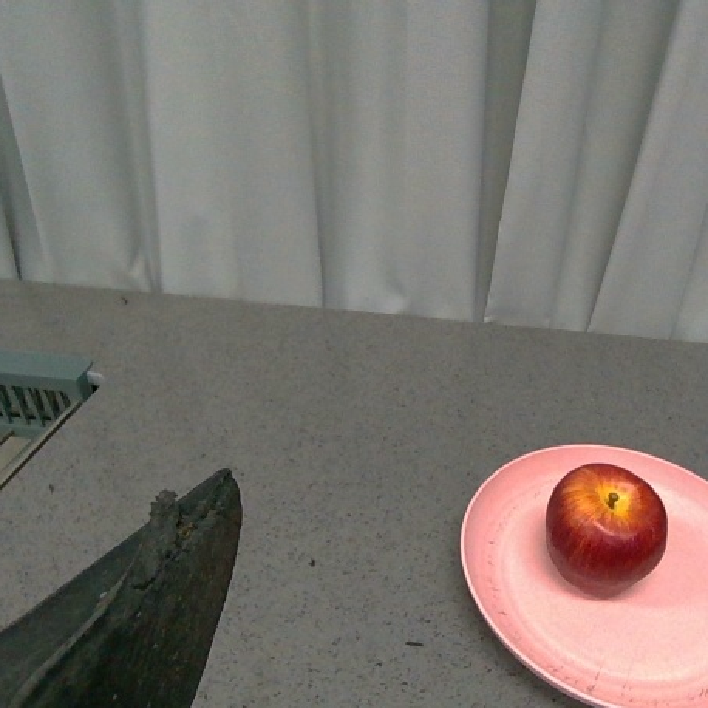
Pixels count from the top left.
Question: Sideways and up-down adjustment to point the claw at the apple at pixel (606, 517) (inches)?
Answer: Right by 3.9 in, then down by 8.0 in.

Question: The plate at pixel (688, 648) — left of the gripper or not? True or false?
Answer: False.

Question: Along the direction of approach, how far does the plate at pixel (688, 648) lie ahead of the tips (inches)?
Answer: 6.8 in.

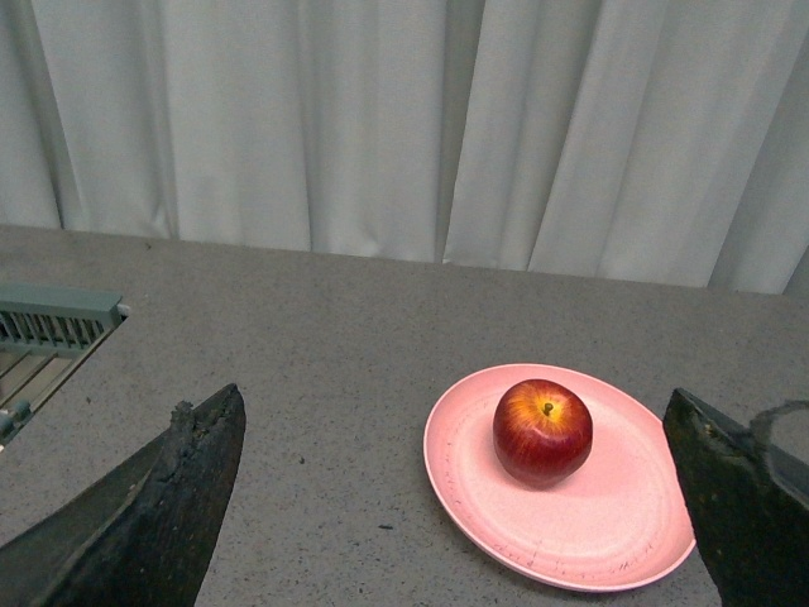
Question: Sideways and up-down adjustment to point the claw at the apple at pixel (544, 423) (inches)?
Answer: Right by 3.9 in, then down by 8.0 in.

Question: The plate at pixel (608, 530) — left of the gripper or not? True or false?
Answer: False.

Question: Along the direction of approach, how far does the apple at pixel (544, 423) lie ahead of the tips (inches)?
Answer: 8.5 in.

